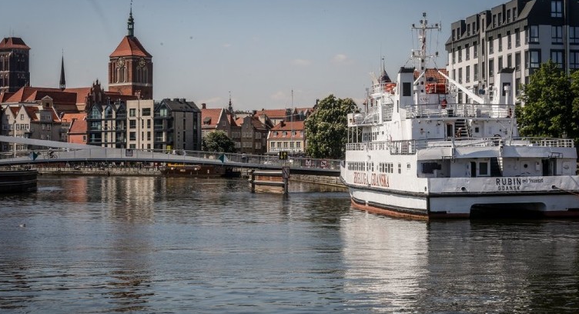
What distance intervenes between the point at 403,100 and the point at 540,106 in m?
18.4

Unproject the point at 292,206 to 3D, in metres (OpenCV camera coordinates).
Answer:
(0.27, 3.87, 71.54)

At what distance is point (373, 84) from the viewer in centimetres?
6951

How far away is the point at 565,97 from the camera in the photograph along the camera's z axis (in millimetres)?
71704

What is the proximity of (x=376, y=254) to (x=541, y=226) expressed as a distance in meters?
12.2

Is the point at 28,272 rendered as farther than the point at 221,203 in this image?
No

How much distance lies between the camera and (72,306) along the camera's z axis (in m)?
28.6

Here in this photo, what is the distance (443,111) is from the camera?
55.6m

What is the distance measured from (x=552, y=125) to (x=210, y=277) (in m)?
44.0

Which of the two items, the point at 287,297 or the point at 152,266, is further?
the point at 152,266

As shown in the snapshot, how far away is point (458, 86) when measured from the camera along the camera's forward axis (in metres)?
59.1

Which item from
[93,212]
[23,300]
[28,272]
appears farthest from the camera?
[93,212]

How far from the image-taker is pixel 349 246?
42.7 metres

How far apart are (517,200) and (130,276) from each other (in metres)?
23.4

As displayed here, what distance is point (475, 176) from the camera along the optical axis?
165ft

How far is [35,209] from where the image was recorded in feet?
232

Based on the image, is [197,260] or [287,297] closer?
[287,297]

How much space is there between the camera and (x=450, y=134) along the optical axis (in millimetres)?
55873

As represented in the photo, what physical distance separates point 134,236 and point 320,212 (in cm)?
1921

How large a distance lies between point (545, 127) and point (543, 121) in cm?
54

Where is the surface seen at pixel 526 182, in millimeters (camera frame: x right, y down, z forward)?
(12556, 1328, 48806)

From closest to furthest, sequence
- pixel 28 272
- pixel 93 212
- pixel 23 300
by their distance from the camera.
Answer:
1. pixel 23 300
2. pixel 28 272
3. pixel 93 212

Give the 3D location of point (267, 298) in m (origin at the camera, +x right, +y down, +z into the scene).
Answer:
(-0.71, 4.57, 29.53)
